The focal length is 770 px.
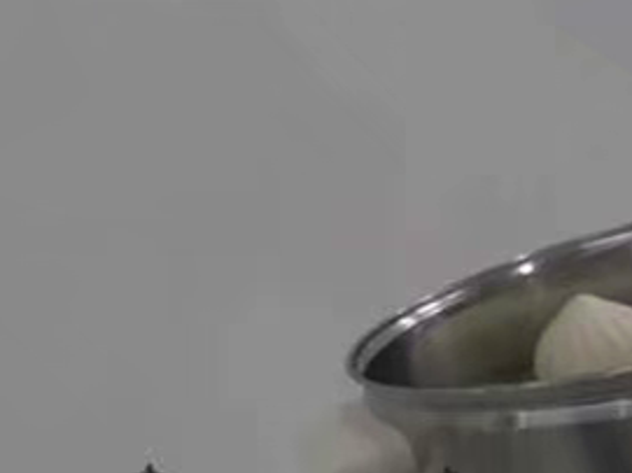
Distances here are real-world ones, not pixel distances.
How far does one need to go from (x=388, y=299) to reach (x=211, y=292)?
0.163 m

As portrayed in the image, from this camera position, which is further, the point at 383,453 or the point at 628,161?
the point at 628,161

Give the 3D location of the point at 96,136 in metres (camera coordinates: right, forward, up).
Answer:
(-0.181, 0.629, 0.082)

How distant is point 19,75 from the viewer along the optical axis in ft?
2.005

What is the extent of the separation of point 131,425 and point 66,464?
0.064m

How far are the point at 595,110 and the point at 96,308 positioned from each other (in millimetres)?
498

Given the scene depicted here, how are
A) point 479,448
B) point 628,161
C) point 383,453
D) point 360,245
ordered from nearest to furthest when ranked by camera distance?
point 479,448, point 383,453, point 360,245, point 628,161

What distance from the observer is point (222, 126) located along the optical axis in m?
0.657

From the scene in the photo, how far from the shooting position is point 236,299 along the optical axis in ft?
2.180

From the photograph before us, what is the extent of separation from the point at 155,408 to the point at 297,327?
5.66 inches

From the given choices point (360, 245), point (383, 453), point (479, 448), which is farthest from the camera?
point (360, 245)

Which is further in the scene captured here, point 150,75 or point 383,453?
point 150,75

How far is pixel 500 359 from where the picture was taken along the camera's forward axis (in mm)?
481

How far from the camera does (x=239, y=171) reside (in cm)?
66.2

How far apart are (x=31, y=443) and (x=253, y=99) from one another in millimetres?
347

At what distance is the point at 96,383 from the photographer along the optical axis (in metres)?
0.632

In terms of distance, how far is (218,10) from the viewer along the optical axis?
65.4cm

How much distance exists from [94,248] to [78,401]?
131mm

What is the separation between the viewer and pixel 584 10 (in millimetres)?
750

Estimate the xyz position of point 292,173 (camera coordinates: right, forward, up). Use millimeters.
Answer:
(-22, 676, 53)

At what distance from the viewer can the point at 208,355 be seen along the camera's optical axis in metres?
0.658

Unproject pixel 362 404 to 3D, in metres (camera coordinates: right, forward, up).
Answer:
(0.023, 0.379, -0.084)

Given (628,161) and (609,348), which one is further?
(628,161)
